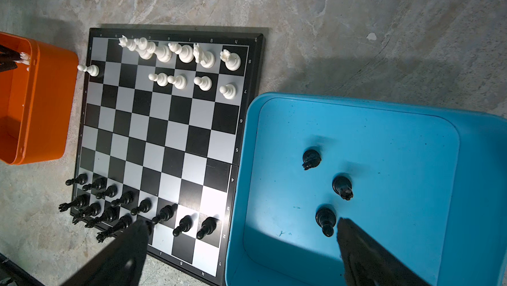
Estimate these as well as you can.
(1) Suppose the gripper grabbed at its current spot and missed the white pawn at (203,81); from the camera's view, was the white pawn to the left or right of the miss?
Solution: left
(2) To bring the board at (162,137) to the middle of the view, should the image content be dragged right or left?
Solution: right
